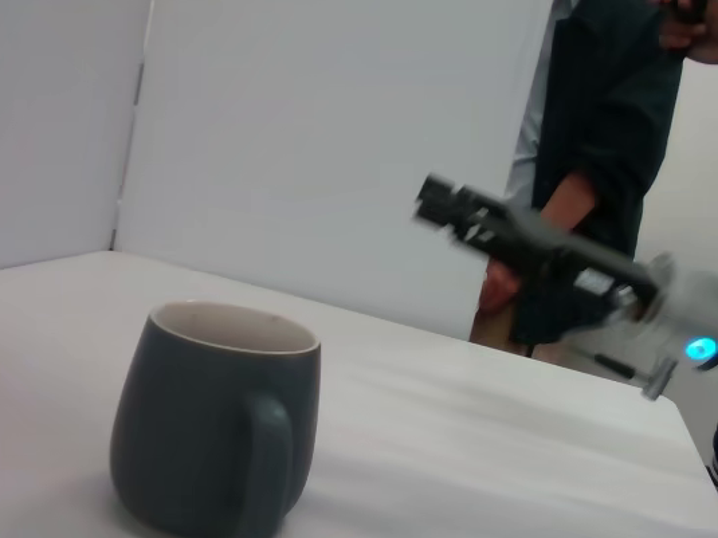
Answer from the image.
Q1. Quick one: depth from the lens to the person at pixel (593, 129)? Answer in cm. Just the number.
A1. 143.3

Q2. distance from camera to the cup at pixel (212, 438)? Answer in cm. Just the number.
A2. 35.1

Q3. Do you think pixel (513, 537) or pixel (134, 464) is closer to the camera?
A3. pixel (134, 464)

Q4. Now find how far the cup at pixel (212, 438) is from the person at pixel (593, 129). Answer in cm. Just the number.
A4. 122.3

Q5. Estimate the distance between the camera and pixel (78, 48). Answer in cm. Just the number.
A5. 74.9

